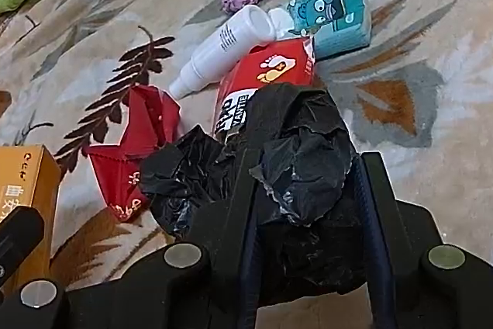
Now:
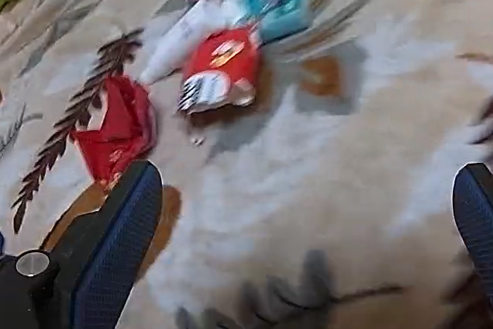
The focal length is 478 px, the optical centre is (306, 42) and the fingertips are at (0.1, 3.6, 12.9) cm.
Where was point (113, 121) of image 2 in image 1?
[135, 137]
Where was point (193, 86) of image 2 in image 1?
[236, 103]
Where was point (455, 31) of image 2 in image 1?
out of view
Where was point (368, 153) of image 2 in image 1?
[451, 194]
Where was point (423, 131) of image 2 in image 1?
out of view
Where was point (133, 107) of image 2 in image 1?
[160, 123]
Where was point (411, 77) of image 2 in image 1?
out of view
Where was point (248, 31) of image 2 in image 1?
[301, 44]
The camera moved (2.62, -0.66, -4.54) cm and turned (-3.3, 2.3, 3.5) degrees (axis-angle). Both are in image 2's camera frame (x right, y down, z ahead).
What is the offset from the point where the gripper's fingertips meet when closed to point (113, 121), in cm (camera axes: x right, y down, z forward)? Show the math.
In image 1: (135, 137)
Lens distortion: too large to triangulate
Depth by eye ≈ 32.6 cm
Right of the camera ≈ -14.2 cm
Down from the camera ≈ 5.8 cm
Offset = (right, down, depth) - fingertips = (-14.2, 5.8, 32.6) - (0.1, 3.6, 12.9) = (-14.3, 2.2, 19.7) cm
Is that point where the fingertips would close? no
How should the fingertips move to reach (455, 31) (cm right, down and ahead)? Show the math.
In image 1: out of view, so can't triangulate
Depth by eye ≈ 28.5 cm
Right of the camera ≈ 9.2 cm
Down from the camera ≈ -0.7 cm
Offset = (right, down, depth) - fingertips = (9.2, -0.7, 28.5) - (0.1, 3.6, 12.9) = (9.1, -4.3, 15.6) cm
Is that point where the fingertips would close? no
